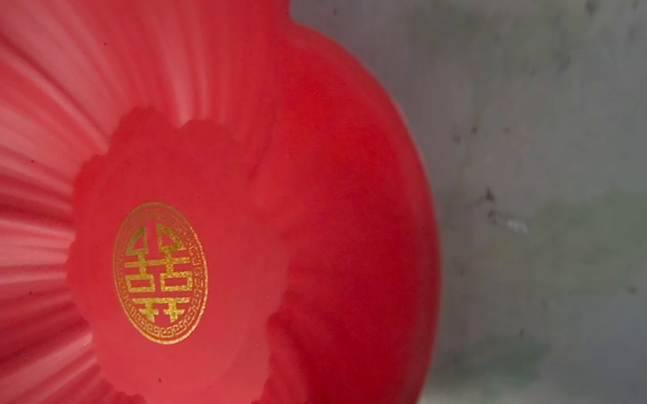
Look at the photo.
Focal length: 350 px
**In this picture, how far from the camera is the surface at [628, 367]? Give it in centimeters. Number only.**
10.0

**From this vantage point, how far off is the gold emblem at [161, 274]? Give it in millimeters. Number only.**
152

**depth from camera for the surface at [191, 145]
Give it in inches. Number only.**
5.5

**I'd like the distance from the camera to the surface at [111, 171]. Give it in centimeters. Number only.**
16.2

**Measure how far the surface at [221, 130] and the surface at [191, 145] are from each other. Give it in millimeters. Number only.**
18

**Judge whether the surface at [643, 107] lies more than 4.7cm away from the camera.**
yep

